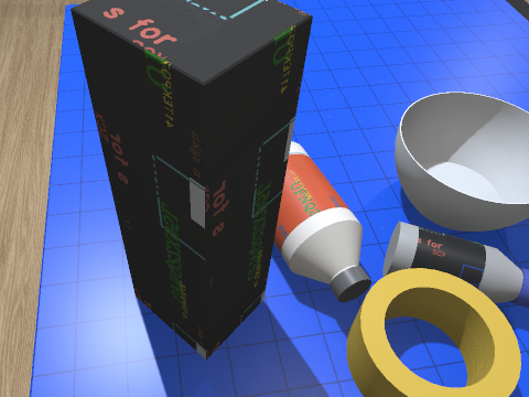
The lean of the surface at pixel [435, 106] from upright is 7 degrees.
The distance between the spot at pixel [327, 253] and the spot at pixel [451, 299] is 10 cm.
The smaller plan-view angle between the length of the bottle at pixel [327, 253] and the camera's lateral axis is 64 degrees.
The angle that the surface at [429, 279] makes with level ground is 0 degrees.
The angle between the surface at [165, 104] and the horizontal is 90 degrees.
